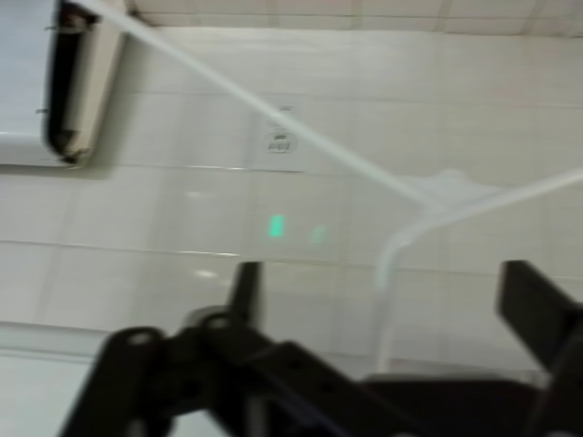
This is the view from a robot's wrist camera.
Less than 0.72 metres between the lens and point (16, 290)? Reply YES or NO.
YES
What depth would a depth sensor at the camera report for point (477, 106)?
0.573 metres or so.
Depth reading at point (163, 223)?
Roughly 0.544 metres.
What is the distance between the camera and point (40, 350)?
I'd say 0.182 metres.
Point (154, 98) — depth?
That's 0.609 metres.
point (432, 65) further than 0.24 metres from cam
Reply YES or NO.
YES
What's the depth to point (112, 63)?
I'd say 0.590 metres.
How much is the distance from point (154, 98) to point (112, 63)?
~0.066 metres
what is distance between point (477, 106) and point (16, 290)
About 0.609 metres.
